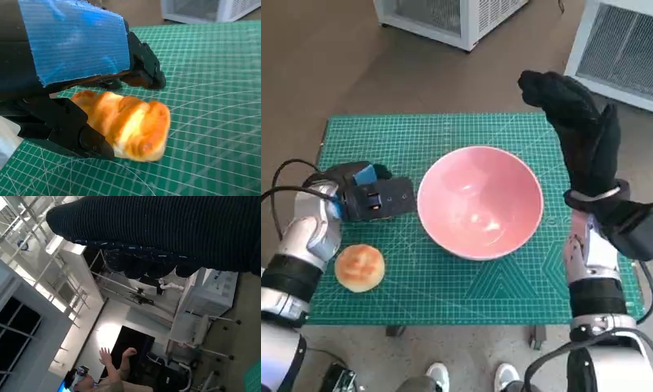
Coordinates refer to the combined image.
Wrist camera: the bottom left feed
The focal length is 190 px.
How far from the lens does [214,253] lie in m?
0.07

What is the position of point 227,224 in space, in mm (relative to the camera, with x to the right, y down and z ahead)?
(33, -23, 62)

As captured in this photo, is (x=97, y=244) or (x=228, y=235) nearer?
(x=228, y=235)

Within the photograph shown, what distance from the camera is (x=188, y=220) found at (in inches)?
2.64

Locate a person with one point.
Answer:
(110,388)

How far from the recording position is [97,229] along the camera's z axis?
0.08 meters

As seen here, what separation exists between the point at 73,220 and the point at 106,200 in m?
0.02

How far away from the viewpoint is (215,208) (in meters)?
0.06

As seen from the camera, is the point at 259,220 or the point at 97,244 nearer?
the point at 259,220

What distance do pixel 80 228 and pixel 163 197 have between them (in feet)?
0.12

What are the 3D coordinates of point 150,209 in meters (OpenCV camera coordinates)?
(0.008, -0.032, 0.072)

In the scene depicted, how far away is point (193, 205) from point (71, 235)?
55mm

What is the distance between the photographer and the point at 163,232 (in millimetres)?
72

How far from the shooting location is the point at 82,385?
138.4 cm

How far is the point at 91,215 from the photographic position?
8.2 cm

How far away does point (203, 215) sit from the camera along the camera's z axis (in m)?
0.07
